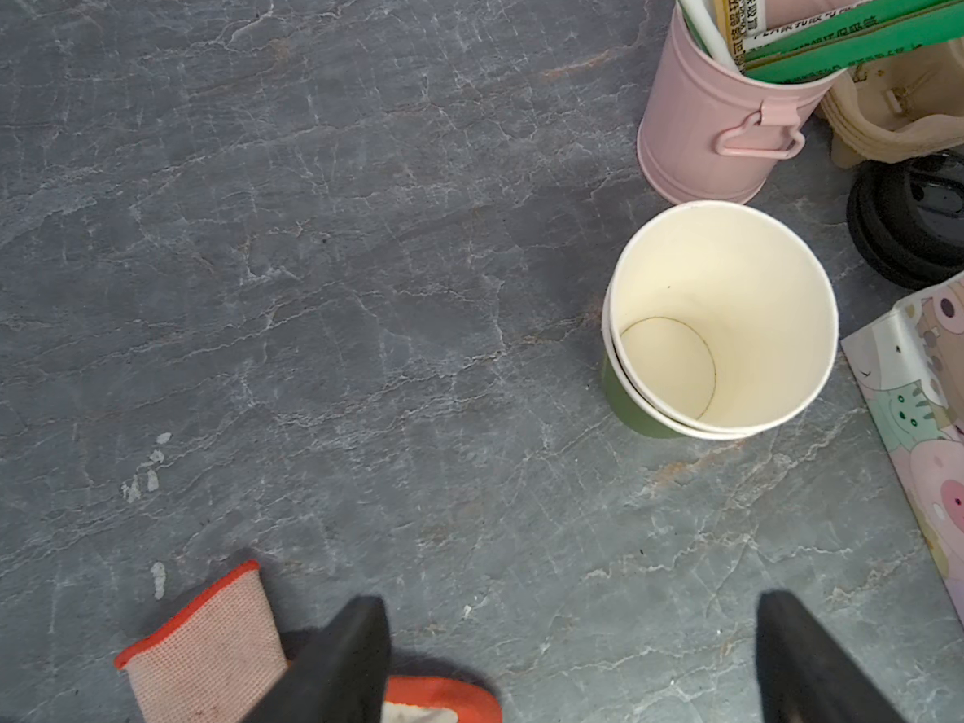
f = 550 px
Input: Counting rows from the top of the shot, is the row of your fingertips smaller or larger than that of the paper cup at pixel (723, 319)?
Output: The row number is larger for the fingertips.
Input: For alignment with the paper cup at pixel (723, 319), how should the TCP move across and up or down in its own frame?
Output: The gripper should go 8.6 cm to the right and 4.3 cm down.
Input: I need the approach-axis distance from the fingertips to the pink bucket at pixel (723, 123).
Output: About 23.6 cm.
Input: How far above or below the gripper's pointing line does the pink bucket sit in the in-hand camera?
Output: Approximately 4.4 cm up.
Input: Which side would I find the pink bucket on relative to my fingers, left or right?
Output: Should be right.
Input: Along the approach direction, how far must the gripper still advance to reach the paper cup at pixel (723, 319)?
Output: Roughly 19.4 cm.
